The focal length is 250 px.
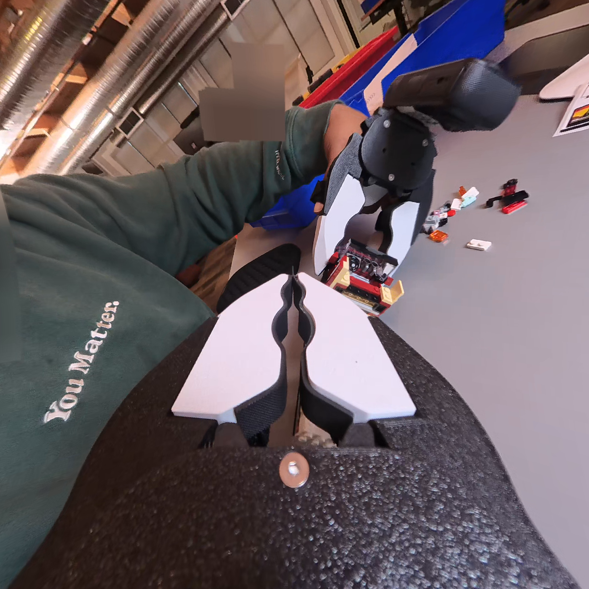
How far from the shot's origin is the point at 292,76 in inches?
79.66

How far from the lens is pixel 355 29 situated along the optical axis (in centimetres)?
452.0

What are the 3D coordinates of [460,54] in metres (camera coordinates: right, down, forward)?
(0.315, -0.456, 0.478)

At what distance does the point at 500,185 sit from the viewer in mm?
262

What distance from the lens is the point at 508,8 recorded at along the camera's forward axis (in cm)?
258.6

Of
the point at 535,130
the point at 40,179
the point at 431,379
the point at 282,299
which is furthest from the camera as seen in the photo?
the point at 40,179

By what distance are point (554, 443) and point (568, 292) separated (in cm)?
9.8

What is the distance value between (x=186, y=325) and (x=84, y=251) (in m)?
0.139

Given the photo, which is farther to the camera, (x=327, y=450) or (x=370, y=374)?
(x=370, y=374)

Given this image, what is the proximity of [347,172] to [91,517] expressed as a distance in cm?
24.1

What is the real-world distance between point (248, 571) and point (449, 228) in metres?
0.305

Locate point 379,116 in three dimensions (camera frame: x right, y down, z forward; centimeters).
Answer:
(7.1, -14.9, 21.1)

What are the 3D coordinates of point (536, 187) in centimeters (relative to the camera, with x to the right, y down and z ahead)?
(22.3, -9.9, 23.3)

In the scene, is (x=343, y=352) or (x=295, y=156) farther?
(x=295, y=156)

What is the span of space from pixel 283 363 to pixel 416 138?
0.241 metres

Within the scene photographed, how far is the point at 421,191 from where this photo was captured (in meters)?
0.237

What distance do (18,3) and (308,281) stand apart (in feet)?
15.971

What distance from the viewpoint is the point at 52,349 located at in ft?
0.663

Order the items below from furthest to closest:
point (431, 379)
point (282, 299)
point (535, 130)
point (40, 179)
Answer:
point (40, 179)
point (535, 130)
point (282, 299)
point (431, 379)

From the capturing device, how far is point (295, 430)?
225mm

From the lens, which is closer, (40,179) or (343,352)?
(343,352)

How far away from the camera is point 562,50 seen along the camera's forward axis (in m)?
0.349

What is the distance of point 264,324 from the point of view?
0.301 ft
